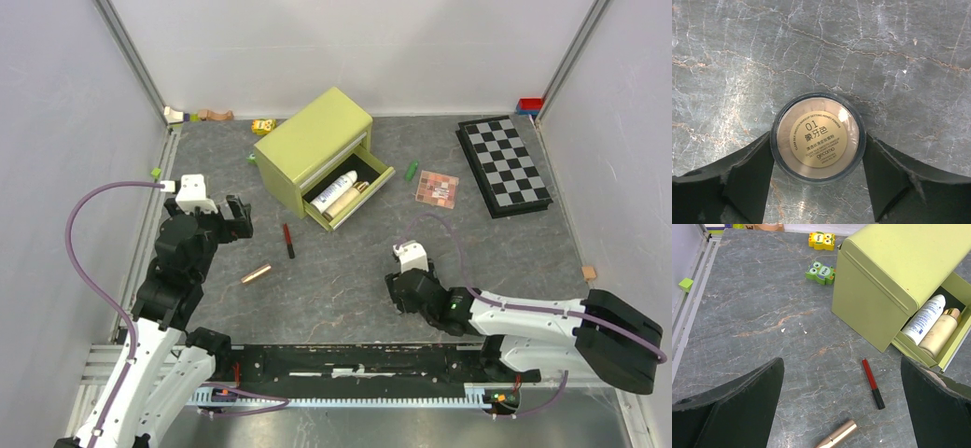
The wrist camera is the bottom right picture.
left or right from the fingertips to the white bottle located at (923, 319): right
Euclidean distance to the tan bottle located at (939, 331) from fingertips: 0.330 metres
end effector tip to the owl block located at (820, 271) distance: 0.392 metres
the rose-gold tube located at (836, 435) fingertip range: 0.239 metres
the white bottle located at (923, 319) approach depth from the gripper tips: 0.207 metres
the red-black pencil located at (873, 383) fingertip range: 0.258 metres
